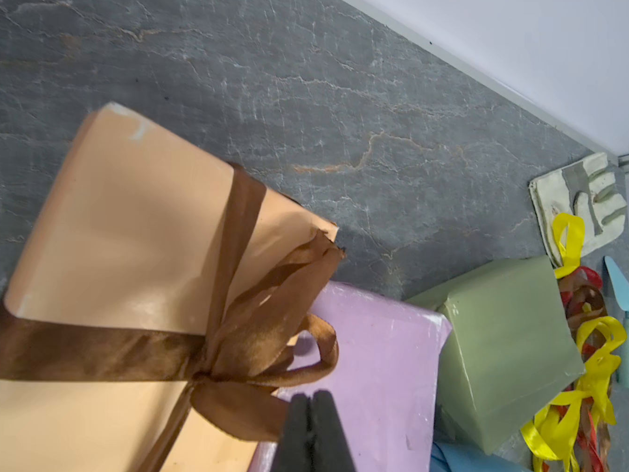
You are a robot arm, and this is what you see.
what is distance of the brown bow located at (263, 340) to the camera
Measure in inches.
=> It's 5.1 inches away.
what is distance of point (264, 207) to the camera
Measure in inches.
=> It's 5.6 inches away.
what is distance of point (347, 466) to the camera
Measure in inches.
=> It's 2.6 inches away.
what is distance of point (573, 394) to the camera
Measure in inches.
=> It's 16.8 inches away.
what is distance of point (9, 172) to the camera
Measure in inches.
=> It's 7.7 inches away.
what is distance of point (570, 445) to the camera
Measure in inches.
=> It's 16.6 inches away.
